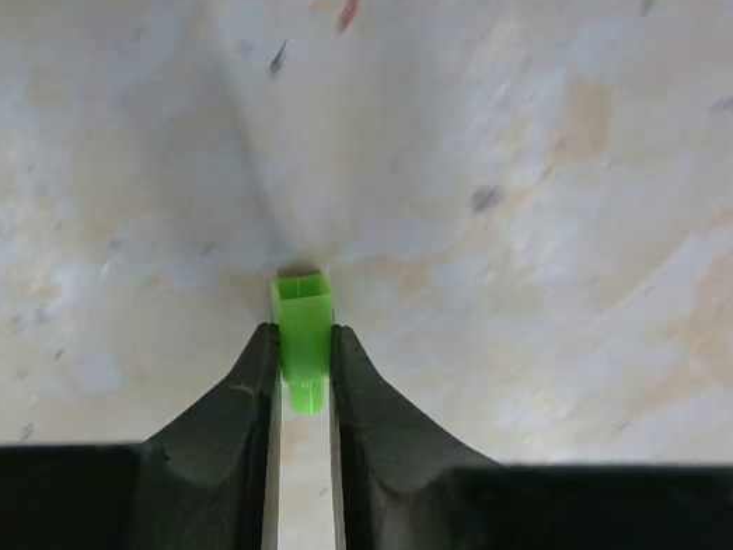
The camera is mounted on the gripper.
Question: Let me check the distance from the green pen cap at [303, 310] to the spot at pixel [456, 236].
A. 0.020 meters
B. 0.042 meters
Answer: B

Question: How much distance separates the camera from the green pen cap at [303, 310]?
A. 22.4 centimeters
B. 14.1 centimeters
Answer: B

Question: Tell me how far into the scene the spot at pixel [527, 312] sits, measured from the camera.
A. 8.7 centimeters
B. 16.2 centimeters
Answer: B

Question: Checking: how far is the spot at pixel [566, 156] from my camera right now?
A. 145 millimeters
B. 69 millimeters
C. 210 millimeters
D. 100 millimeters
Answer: A

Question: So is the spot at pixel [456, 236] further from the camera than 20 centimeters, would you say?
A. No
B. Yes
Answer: A

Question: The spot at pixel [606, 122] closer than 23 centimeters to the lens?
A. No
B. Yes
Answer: B

